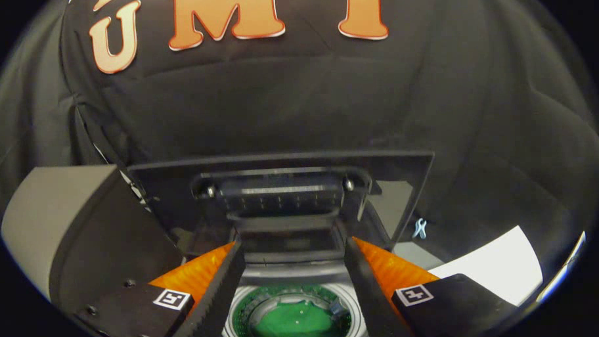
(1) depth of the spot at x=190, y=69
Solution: 0.579 meters.
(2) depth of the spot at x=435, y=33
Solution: 0.492 meters.
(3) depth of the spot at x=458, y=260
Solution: 0.365 meters.
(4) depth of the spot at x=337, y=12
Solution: 0.479 meters.
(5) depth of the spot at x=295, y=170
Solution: 0.230 meters.
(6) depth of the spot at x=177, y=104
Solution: 0.661 meters.
